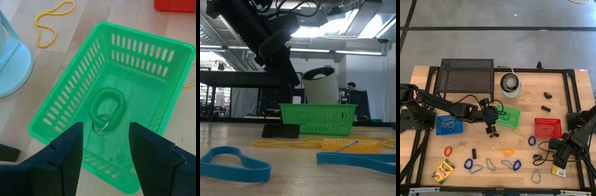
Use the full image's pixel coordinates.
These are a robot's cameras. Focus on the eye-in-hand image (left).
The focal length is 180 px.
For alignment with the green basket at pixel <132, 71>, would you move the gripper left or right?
right

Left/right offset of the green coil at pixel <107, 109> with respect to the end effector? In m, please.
right: 0.012 m

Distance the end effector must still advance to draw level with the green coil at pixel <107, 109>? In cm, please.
10.5 cm

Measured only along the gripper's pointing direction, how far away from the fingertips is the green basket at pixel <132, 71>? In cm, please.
14.0 cm

